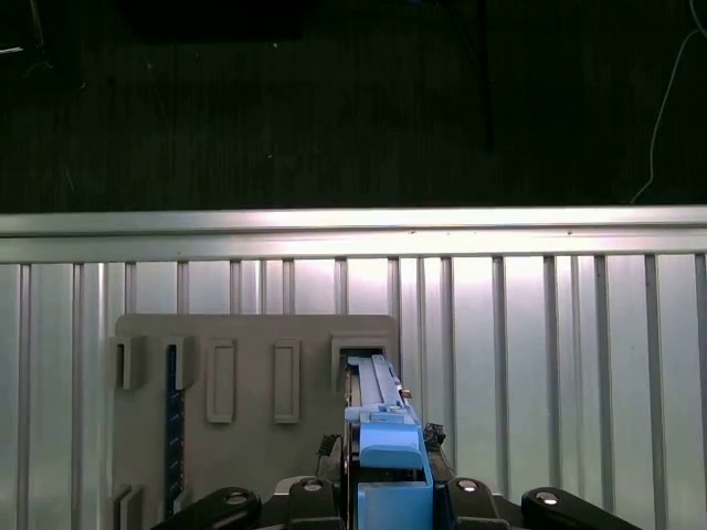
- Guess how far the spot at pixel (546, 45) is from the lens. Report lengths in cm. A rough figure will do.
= 118
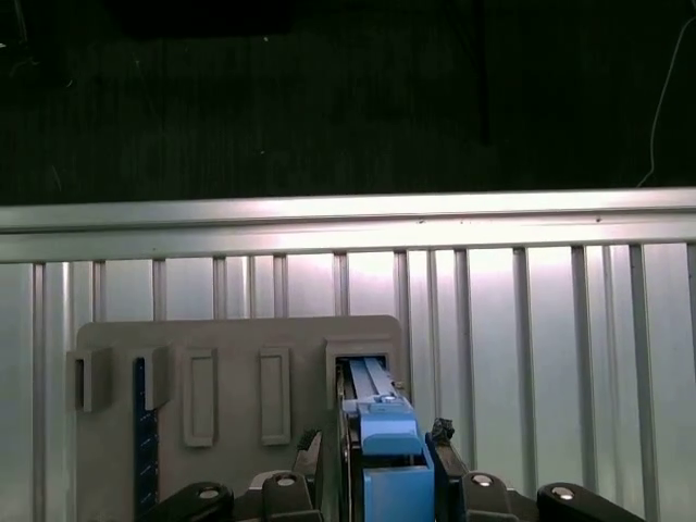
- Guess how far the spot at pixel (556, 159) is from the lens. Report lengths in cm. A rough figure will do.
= 112
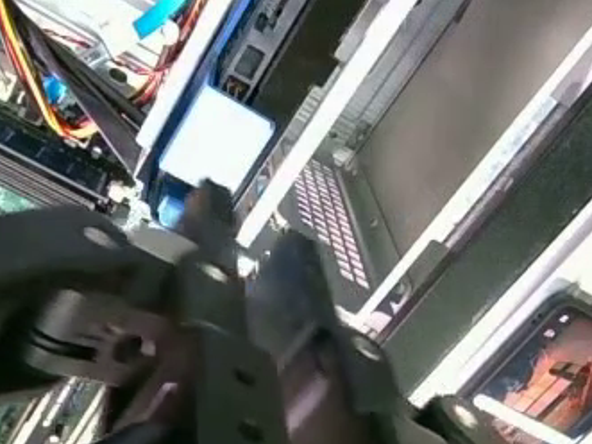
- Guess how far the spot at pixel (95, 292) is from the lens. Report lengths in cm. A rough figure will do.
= 10
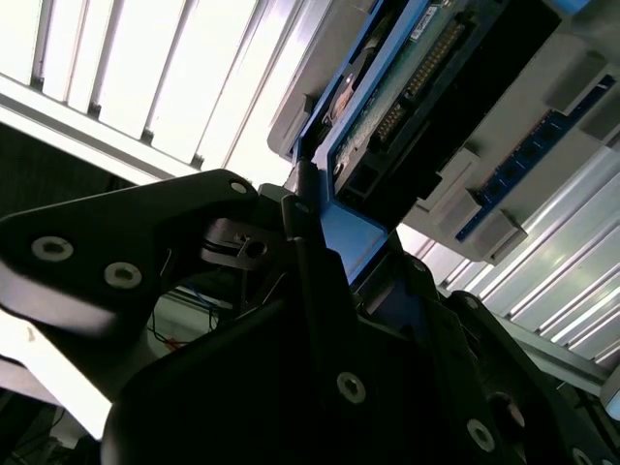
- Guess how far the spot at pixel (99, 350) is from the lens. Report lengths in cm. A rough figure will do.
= 7
